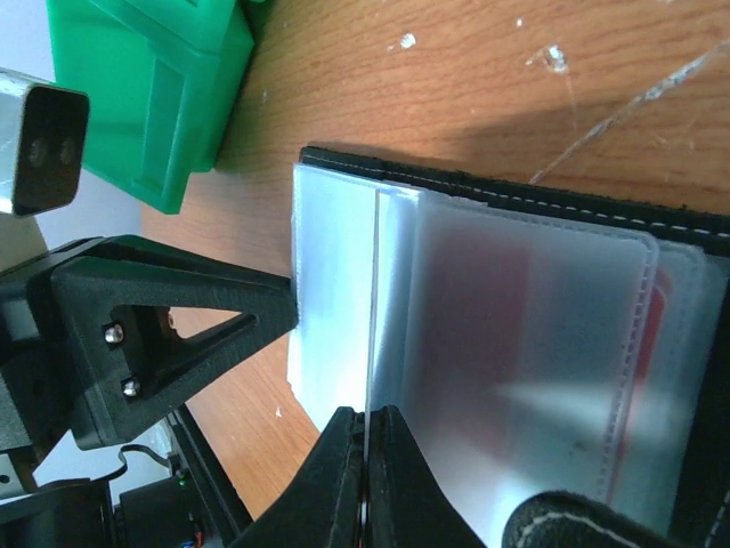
### Let me know whether the open card holder seen at (513, 188) is farther from the camera than 9 inches. Return a boolean.
False

### Between the red card seen at (650, 340) and the open card holder seen at (513, 188), what's the distance?
Around 1.6 inches.

### Which one is more in the foreground, the red card seen at (650, 340) or the surface at (422, 23)?
The red card seen at (650, 340).

### Quick one: how much further out is the surface at (72, 64) than the surface at (104, 346)?
Around 4.9 inches.

### From the viewpoint of this shot, is the surface at (381, 172) under 2.5 inches away? Return a boolean.
False

### From where this photo was taken, how far away is the surface at (483, 523)?
Around 4.1 inches.

### distance camera the surface at (42, 301)
Around 5.4 inches.

